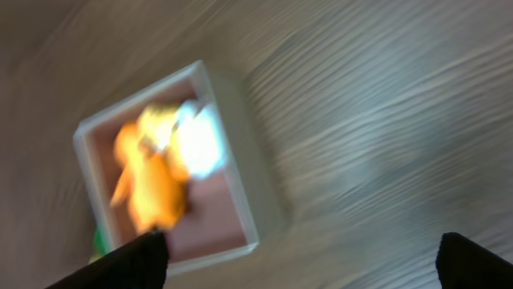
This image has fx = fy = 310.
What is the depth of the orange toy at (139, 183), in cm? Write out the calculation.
Real span: about 12.2 cm
Edges: (114, 153), (174, 224)
Span in pixels = sqrt((174 - 114)^2 + (224 - 153)^2) = 93 px
Distance from the camera = focal length * real span / span in pixels = 310 * 12.2 / 93 = 40.7 cm
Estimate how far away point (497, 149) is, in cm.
30.0
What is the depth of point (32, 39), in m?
0.52
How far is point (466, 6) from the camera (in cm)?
30.4
